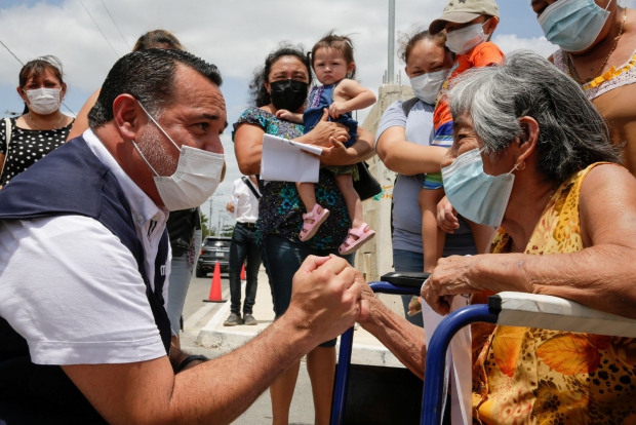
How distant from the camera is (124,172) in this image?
1.75 meters

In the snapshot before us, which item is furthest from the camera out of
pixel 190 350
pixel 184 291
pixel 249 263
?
pixel 249 263

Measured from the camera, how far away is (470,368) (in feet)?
6.17

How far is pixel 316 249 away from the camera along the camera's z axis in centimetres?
326

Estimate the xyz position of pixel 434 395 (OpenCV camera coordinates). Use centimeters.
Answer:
(28, 44, 148)

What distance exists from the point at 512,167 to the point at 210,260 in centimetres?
2116

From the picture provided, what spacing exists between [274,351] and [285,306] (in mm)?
1637

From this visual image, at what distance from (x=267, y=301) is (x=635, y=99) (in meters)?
8.93

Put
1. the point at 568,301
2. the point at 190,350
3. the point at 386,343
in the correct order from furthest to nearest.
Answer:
the point at 190,350 > the point at 386,343 > the point at 568,301

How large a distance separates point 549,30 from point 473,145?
96 cm

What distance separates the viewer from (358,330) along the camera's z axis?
695 centimetres

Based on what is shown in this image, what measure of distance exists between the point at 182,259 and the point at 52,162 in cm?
222

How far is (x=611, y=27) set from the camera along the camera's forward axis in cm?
266

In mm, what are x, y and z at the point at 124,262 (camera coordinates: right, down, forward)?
(-458, 118, 1464)

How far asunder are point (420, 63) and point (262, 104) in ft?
3.37

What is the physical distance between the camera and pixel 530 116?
187 centimetres

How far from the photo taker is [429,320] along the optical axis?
209cm

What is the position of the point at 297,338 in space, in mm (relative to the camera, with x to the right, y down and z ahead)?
(-51, 322, 1583)

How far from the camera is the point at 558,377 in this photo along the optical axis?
65.2 inches

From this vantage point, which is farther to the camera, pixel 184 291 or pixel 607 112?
pixel 184 291

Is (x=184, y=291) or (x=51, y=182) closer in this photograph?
(x=51, y=182)

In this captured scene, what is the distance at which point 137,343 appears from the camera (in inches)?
55.3

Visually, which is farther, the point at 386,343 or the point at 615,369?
the point at 386,343
